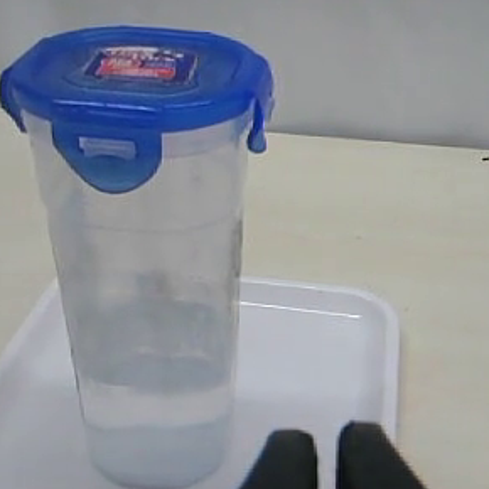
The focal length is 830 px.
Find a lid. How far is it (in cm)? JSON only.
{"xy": [98, 81], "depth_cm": 27.1}
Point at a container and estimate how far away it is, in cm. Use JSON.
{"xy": [144, 120], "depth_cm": 25.6}
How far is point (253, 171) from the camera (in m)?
0.66
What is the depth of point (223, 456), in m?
0.39
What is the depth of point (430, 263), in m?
0.56
